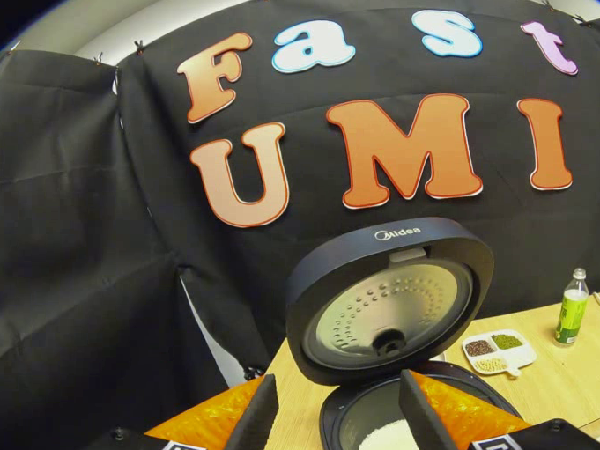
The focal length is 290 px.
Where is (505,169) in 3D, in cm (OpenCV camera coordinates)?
(48.4, -17.2, 53.6)

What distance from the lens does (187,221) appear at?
958 mm

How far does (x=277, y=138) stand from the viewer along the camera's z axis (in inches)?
29.41

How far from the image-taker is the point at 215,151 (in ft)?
2.716

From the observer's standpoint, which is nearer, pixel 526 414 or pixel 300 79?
pixel 526 414

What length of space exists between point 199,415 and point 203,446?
2.5cm

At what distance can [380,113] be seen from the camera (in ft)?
2.088

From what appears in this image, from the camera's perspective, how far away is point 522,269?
1.787 feet

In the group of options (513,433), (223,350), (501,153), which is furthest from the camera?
(223,350)

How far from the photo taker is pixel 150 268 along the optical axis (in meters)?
0.862

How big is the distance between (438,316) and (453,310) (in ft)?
0.069

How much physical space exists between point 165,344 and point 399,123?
1.041 m

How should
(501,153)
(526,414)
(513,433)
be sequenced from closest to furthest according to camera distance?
(513,433) < (526,414) < (501,153)

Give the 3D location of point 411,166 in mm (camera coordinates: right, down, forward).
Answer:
(266, -167, 633)

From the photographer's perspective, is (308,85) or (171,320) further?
(171,320)

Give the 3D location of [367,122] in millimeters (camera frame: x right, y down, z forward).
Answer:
(162, -297, 653)

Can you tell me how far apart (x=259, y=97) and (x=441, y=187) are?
57.9 cm

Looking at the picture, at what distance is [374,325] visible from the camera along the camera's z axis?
293mm

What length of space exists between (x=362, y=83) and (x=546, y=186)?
0.554 metres

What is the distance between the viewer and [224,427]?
0.077m

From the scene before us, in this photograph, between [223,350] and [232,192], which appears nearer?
[232,192]

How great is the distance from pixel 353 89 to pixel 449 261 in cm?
62.1

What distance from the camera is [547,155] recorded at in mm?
473
